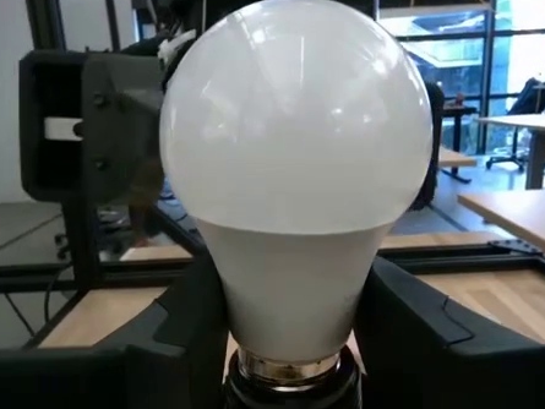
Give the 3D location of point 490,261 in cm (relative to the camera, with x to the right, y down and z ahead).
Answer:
(36.1, 9.4, 66.9)

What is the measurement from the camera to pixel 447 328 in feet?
0.213

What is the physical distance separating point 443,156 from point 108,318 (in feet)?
5.442

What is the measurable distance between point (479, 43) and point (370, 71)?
5.557 meters

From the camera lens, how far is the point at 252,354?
0.091m

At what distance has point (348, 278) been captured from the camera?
80 millimetres

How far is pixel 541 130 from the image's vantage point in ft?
9.312

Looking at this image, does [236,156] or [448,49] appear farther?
[448,49]

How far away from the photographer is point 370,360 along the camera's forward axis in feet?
0.293

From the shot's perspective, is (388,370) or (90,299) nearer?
(388,370)

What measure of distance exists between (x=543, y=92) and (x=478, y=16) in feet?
3.968

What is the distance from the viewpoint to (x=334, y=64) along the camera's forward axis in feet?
0.227

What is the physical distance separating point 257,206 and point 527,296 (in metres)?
0.640

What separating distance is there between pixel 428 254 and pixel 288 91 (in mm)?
717

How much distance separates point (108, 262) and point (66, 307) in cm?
12.2

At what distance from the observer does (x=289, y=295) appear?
0.079 m

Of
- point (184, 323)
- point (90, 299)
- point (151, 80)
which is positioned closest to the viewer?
point (184, 323)

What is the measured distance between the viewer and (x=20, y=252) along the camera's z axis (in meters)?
3.009

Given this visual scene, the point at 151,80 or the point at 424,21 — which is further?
the point at 424,21

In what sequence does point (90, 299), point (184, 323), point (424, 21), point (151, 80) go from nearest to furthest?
point (184, 323), point (151, 80), point (90, 299), point (424, 21)

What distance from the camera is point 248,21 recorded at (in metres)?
0.073

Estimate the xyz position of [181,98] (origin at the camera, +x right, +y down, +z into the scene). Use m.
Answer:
(-0.017, -0.020, 0.074)

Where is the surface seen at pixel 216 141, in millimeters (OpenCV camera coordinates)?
(-10, -11, 70)
